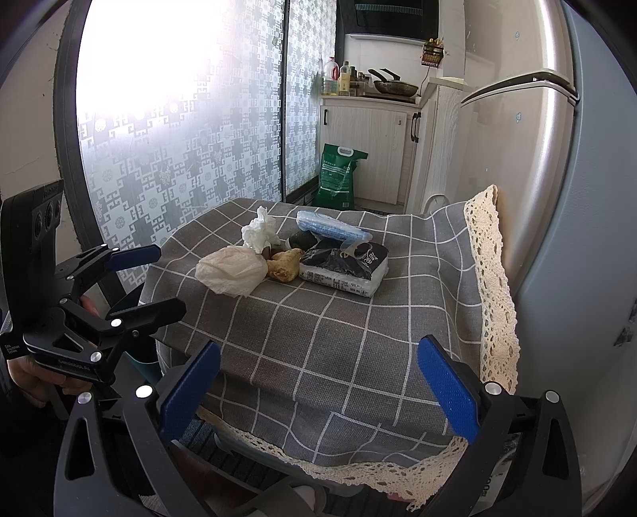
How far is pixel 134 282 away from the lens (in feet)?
1.622

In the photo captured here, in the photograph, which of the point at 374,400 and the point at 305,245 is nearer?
the point at 374,400

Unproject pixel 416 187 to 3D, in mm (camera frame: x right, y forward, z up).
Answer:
(261, 587, 214)

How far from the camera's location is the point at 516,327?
182mm

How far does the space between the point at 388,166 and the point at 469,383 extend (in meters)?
1.481

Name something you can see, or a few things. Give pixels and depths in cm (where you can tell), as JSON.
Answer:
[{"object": "green bag", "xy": [338, 179], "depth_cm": 138.8}, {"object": "brown scrap", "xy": [284, 264], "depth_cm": 21.9}, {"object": "grey checked tablecloth", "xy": [338, 342], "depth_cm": 15.3}, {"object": "beige crumpled plastic bag", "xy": [233, 272], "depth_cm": 18.6}, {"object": "crumpled white tissue", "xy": [258, 232], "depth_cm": 23.2}, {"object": "silver fridge", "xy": [537, 139]}]

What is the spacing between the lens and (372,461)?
5.56 inches

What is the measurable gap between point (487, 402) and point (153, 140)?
69.2cm

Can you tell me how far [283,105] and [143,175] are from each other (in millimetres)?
750

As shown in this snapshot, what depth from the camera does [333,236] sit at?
0.236 m

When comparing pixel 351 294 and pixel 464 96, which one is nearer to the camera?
pixel 351 294

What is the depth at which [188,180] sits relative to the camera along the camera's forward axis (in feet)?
1.951

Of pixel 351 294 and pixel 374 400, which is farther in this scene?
pixel 351 294

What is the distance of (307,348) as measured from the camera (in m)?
0.154

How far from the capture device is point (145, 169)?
1.457 ft

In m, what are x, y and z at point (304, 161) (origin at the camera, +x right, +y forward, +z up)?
(-0.082, 1.414, 0.667)

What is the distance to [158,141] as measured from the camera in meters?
0.449

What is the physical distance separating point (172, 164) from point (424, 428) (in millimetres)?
711
